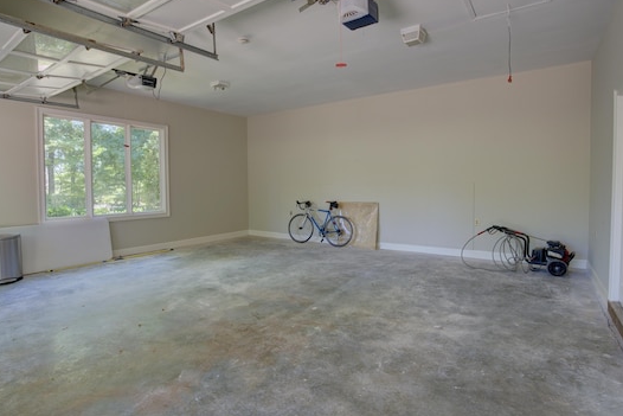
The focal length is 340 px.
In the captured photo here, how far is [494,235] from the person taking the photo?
5.61 m

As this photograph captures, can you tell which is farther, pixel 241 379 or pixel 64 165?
pixel 64 165

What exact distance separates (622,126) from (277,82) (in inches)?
168

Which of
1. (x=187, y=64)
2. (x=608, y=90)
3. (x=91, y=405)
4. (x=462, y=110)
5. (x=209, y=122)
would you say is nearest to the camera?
(x=91, y=405)

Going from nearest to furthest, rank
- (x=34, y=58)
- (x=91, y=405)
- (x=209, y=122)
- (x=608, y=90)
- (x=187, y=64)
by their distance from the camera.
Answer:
(x=91, y=405)
(x=34, y=58)
(x=608, y=90)
(x=187, y=64)
(x=209, y=122)

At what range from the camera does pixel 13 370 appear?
7.50 feet

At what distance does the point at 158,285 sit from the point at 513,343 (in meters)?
3.82

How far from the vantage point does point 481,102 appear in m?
5.60

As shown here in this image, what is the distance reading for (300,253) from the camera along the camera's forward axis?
6.29m

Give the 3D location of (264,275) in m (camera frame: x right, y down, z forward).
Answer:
(-0.66, 0.94, 4.73)

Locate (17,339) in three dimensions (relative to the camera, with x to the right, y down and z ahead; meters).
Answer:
(-2.45, 1.09, 2.74)

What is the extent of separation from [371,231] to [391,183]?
1011mm

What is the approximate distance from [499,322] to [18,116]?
21.4 feet

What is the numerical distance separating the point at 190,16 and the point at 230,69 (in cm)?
223

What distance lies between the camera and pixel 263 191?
8.20m

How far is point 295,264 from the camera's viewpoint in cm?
537

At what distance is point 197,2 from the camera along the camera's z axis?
7.71 ft

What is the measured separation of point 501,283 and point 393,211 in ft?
8.03

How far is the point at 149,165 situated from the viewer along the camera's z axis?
20.7ft

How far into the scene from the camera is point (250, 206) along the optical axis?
8.43 m

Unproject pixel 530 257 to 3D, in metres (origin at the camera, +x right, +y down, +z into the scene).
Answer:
(3.07, 0.70, 4.98)

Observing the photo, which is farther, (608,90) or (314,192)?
(314,192)

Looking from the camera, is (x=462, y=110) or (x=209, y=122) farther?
(x=209, y=122)
